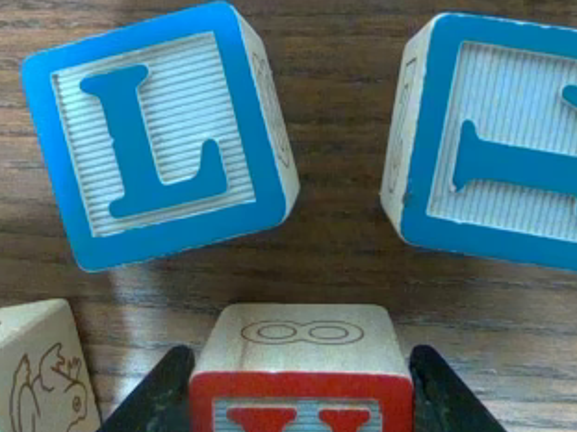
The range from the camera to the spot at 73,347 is 11.0 centimetres.
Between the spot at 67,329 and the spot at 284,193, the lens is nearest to the spot at 284,193.
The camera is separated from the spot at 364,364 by 8.2 centimetres.
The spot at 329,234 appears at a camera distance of 10.9 centimetres.
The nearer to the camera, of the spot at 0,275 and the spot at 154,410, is the spot at 154,410.
